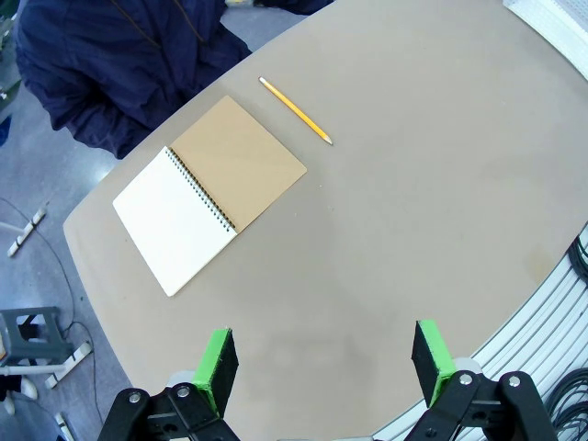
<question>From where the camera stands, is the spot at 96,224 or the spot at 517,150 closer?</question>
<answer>the spot at 517,150</answer>
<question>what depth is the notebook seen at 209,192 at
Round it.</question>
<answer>about 0.49 m</answer>
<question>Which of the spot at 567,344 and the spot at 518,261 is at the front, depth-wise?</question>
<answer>the spot at 518,261</answer>
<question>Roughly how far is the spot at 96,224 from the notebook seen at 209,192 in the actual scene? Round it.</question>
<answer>about 0.23 m</answer>
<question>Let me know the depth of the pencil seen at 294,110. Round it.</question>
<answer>about 0.49 m</answer>
